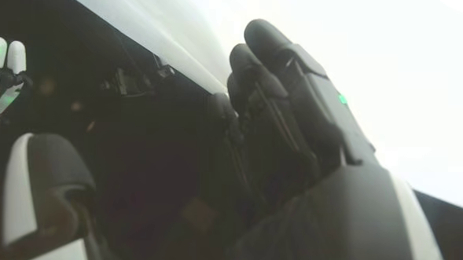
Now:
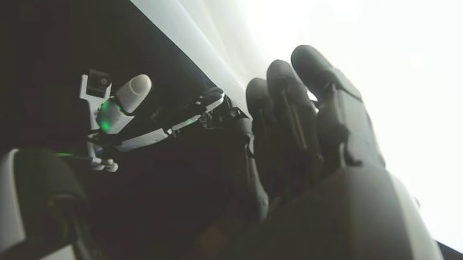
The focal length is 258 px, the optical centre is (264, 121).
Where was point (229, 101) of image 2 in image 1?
[158, 59]
